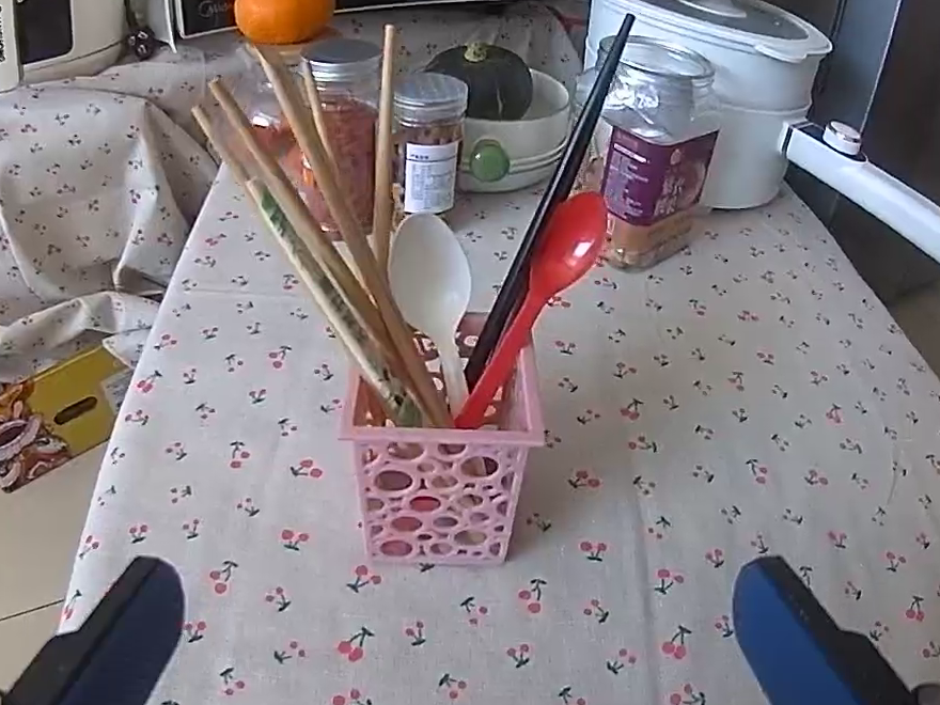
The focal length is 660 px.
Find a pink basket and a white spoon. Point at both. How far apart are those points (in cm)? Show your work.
Pink basket: pixel (439, 496), depth ≈ 27.2 cm
White spoon: pixel (427, 259), depth ≈ 27.3 cm
Gap across the image ≈ 9.9 cm
Depth gap = 27.3 − 27.2 = 0.1 cm
Total distance = √(gap across the image² + depth gap²) = √(9.9² + 0.1²) = 9.9 cm
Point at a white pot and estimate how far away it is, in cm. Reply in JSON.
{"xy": [765, 57], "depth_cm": 43.5}
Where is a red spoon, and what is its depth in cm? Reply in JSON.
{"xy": [569, 245], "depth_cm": 26.7}
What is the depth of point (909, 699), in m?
0.064
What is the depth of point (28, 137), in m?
0.499
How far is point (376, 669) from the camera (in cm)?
27.0
